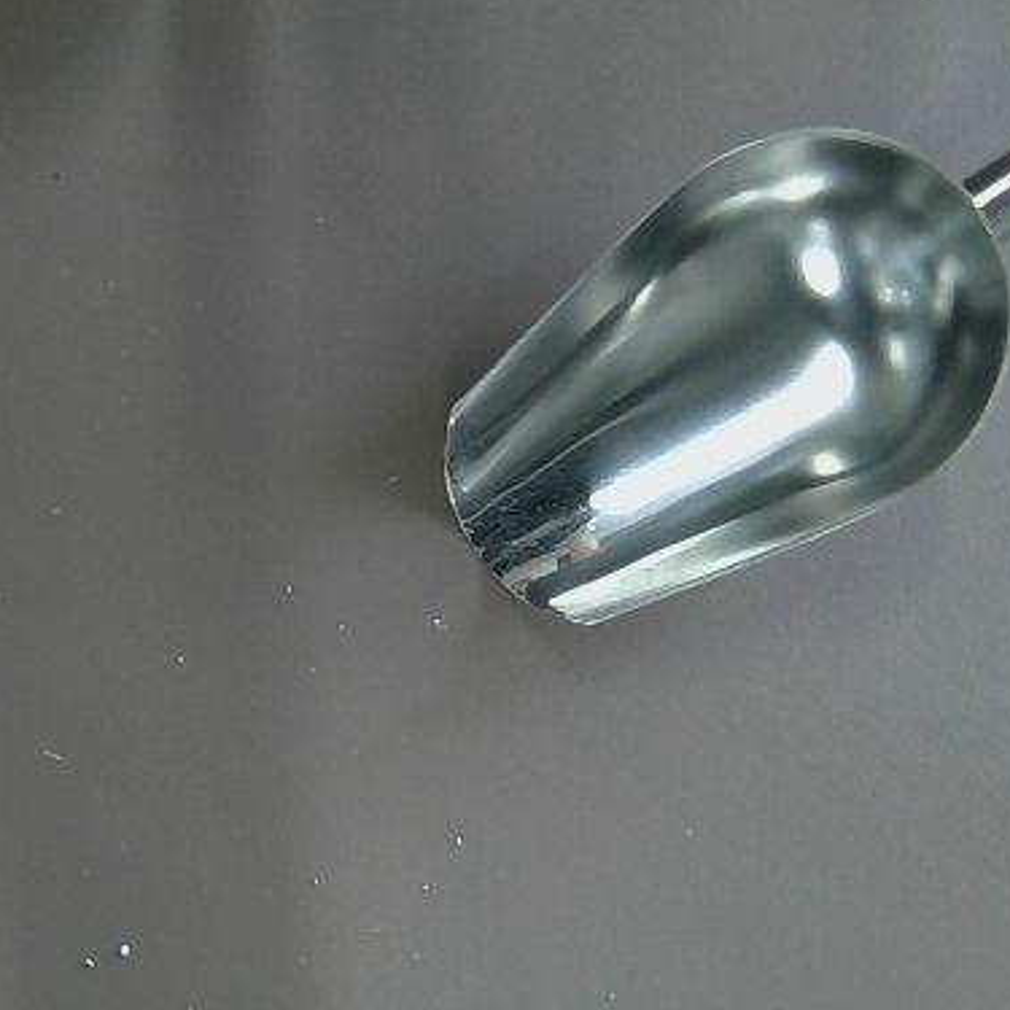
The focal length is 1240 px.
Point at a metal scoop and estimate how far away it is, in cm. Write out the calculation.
Position in the image: (779, 354)
Edges: (732, 154), (971, 428)
Span in pixels = √((971 - 732)² + (428 - 154)²) = 364 px
Physical span ≈ 9.1 cm
Depth = focal length × physical span / span in pixels = 1240 × 9.1 / 364 = 31.0 cm
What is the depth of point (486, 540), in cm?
34.9
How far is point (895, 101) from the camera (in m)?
0.348
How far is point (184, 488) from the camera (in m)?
0.360
